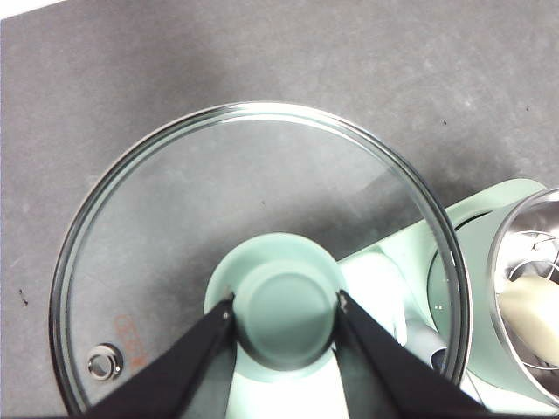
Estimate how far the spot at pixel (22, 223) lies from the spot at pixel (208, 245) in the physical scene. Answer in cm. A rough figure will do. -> I get 17 centimeters.
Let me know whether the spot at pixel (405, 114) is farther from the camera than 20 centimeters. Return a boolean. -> true
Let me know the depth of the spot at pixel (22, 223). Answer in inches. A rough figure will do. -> Roughly 15 inches from the viewpoint.
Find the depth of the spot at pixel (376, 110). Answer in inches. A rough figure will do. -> It's 17 inches away.
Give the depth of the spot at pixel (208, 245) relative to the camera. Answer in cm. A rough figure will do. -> Roughly 39 centimeters.
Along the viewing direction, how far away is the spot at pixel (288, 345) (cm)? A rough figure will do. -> Depth: 11 centimeters.
